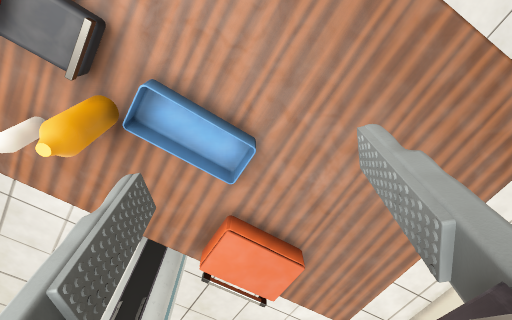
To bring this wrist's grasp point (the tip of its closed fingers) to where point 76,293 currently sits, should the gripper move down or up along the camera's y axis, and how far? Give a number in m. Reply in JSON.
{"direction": "down", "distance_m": 0.035}

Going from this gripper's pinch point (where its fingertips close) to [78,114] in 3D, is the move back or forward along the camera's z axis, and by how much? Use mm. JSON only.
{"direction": "forward", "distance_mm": 300}

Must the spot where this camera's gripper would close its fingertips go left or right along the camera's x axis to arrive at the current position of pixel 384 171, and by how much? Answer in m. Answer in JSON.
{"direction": "right", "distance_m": 0.050}

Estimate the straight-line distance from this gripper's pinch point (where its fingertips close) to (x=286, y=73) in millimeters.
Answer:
406

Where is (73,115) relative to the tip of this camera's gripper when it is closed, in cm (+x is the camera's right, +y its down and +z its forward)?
(-26.5, -7.0, 29.2)

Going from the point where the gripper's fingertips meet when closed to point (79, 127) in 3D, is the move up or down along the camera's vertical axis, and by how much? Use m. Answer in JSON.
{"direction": "up", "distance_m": 0.052}

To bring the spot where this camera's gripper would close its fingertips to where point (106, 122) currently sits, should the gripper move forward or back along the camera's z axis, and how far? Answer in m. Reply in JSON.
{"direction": "forward", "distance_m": 0.355}

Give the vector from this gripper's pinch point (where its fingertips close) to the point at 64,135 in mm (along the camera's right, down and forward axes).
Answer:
(-261, -39, 265)

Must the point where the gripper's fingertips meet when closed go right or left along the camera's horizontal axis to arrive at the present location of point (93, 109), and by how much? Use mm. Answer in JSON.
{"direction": "left", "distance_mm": 258}

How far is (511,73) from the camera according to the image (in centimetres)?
51.9

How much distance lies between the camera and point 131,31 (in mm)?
486

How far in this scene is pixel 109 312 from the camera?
0.940 m

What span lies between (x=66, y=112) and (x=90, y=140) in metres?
0.051

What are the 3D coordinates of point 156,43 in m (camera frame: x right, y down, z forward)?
(-0.165, -0.193, 0.494)

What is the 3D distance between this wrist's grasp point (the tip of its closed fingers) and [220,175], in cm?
42.0

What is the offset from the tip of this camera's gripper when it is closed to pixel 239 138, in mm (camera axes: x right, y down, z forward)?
(-26, -42, 371)

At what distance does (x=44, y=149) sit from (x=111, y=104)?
0.529ft

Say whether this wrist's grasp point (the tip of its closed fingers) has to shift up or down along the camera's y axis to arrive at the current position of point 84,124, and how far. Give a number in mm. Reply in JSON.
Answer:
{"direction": "up", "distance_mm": 58}

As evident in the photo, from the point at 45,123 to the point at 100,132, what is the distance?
0.083 metres

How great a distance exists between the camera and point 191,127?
557 mm
